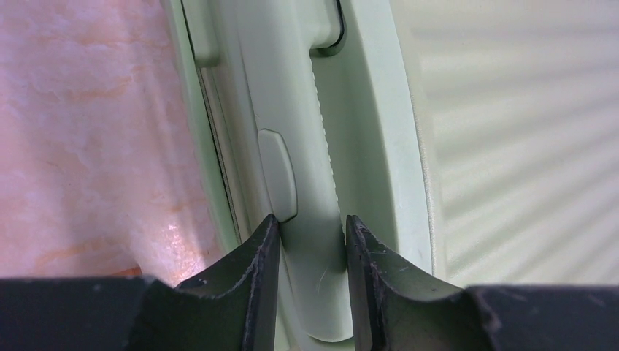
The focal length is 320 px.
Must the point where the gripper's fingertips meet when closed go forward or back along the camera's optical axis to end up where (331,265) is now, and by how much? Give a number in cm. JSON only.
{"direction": "back", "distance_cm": 2.0}

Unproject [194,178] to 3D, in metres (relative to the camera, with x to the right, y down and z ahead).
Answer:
(-0.130, 0.004, 0.341)

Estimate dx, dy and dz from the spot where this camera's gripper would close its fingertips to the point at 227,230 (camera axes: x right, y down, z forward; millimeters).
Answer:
(-46, 10, 17)

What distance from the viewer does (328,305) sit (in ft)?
0.426

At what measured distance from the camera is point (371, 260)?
8.6 cm

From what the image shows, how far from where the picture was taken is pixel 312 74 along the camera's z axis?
0.134 metres

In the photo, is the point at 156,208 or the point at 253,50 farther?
the point at 156,208

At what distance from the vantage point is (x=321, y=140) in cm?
13.1

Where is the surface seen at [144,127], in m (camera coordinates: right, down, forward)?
(-0.172, -0.048, 0.317)

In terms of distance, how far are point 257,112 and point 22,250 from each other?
285 millimetres

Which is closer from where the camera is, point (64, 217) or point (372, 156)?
point (372, 156)

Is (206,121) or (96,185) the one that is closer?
(206,121)

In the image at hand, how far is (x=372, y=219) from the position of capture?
0.493 ft

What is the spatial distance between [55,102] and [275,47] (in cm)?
26.9

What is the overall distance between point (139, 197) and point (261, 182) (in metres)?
0.230

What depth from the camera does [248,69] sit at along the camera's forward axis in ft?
0.428

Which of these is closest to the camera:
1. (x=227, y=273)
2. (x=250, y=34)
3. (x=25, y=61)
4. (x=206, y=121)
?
(x=227, y=273)

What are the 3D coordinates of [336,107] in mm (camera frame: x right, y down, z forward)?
(10, -32, 148)

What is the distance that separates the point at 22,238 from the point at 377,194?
0.314m

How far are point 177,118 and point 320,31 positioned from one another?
0.806ft

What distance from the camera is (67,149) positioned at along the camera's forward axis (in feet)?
0.938

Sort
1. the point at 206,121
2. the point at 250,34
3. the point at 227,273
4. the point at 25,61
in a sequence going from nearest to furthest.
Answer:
the point at 227,273 → the point at 250,34 → the point at 206,121 → the point at 25,61

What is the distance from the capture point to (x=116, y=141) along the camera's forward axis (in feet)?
0.999

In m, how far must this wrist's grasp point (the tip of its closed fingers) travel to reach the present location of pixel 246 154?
0.044

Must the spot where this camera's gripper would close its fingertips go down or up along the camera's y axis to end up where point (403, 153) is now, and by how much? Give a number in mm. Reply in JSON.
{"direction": "up", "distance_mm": 30}

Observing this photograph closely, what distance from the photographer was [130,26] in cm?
30.8
